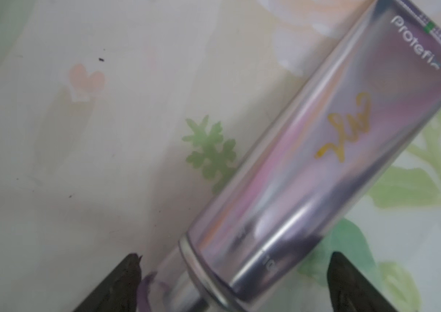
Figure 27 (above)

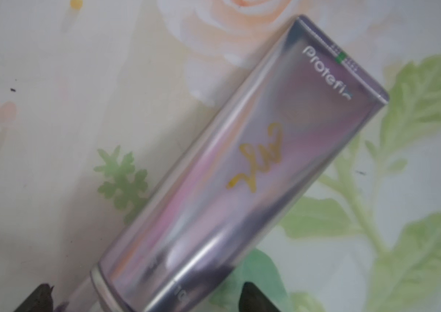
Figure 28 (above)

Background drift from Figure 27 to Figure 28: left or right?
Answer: left
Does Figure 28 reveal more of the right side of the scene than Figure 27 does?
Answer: yes
